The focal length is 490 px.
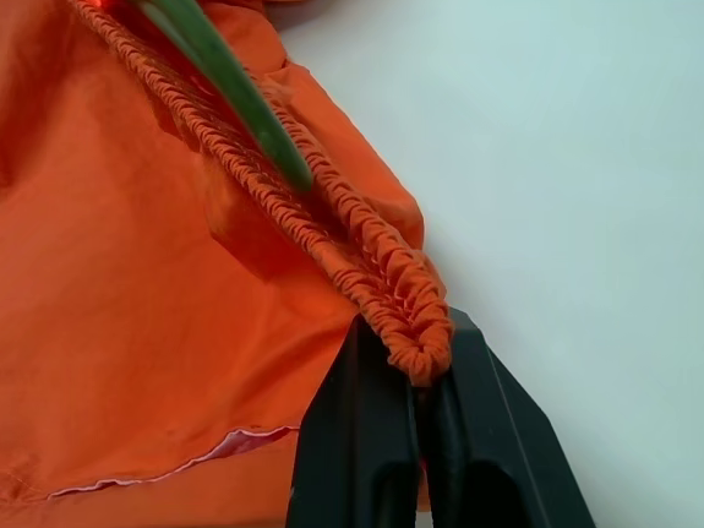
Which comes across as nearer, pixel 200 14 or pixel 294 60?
pixel 200 14

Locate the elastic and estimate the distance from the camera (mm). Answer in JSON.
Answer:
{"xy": [282, 208], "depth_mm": 86}

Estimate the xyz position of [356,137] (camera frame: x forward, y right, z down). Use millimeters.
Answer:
(166, 2, -43)

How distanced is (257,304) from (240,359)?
0.058ft

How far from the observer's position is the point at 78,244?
177 mm

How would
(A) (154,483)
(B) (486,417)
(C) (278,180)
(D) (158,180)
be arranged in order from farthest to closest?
(D) (158,180) → (A) (154,483) → (C) (278,180) → (B) (486,417)

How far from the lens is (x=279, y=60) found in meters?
0.205

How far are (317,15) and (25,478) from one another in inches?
9.40

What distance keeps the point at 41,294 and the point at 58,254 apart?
0.016 m

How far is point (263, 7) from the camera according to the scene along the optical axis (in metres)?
0.249

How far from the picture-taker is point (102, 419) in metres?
0.143

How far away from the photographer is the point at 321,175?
8.7cm

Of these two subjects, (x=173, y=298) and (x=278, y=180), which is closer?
(x=278, y=180)

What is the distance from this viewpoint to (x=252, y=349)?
0.140 metres

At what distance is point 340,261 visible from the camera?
3.06 inches

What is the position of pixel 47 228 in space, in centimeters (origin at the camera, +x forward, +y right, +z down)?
(18.5, -11.8, -1.4)

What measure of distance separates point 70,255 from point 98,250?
1.1 centimetres

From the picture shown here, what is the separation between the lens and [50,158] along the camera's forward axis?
201mm
